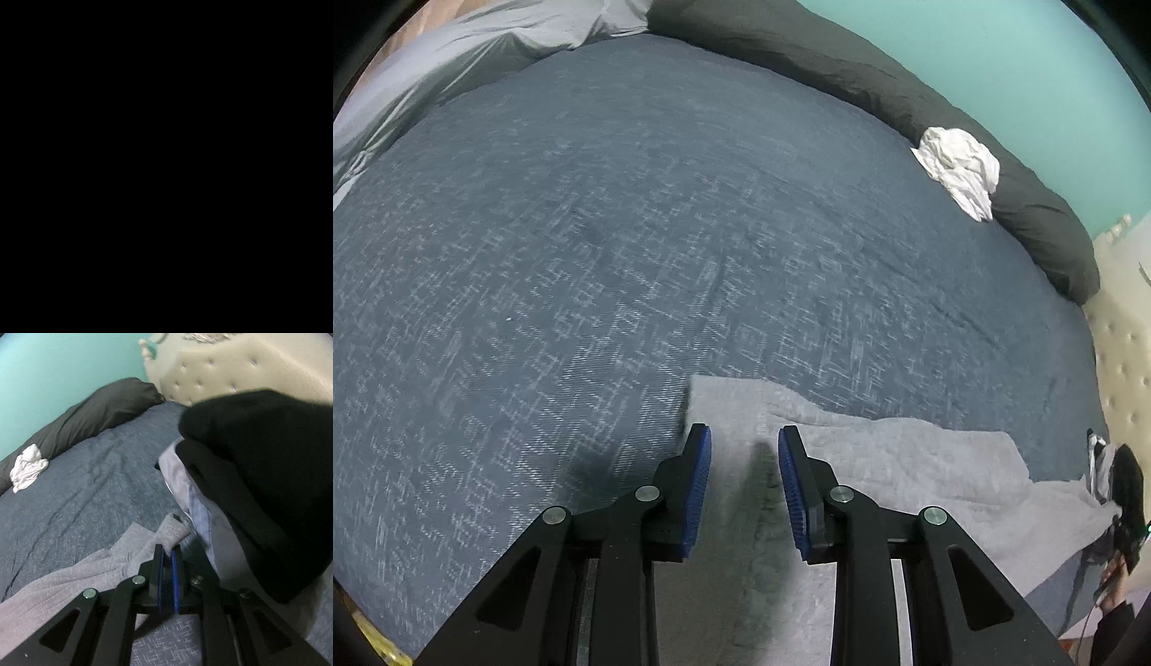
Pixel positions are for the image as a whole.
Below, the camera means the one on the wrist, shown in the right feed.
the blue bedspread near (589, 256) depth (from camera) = 8 inches
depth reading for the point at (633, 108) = 12 inches
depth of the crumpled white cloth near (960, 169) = 22 inches
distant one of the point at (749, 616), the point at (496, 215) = The point at (496, 215)
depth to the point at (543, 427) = 6 inches
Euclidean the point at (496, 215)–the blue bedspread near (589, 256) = 4 inches
